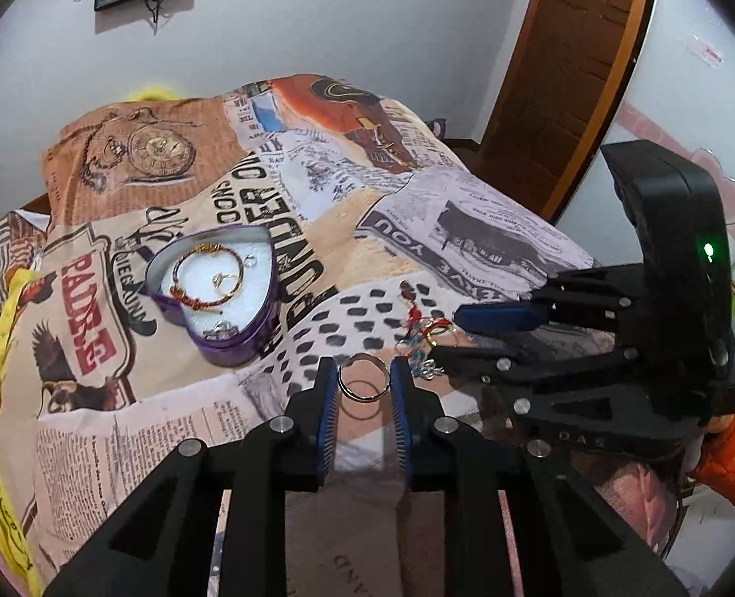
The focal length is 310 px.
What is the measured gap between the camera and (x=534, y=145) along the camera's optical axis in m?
1.558

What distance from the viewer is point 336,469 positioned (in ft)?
0.390

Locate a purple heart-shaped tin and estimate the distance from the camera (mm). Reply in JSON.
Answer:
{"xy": [226, 288], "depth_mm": 191}

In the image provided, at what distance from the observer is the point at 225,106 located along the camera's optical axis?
541 millimetres

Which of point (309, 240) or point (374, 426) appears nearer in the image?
point (374, 426)

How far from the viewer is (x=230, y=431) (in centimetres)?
15.7

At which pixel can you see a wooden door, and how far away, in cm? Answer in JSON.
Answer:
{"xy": [578, 80], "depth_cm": 108.4}

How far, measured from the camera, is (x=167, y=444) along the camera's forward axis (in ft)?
0.454

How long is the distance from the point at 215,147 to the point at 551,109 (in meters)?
1.870

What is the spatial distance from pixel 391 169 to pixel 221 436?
36.5 cm

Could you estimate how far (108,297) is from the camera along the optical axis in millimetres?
183

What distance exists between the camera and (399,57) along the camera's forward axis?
123.0cm

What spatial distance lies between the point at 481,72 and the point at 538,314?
2.128m

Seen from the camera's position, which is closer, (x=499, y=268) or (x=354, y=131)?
(x=499, y=268)

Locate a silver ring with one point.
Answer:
(365, 379)

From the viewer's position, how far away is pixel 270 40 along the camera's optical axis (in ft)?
2.915

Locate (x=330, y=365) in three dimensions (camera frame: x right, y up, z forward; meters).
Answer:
(-0.014, -0.026, 0.115)

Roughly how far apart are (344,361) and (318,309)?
41mm

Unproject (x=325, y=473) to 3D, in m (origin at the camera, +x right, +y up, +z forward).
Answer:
(-0.012, -0.048, 0.074)
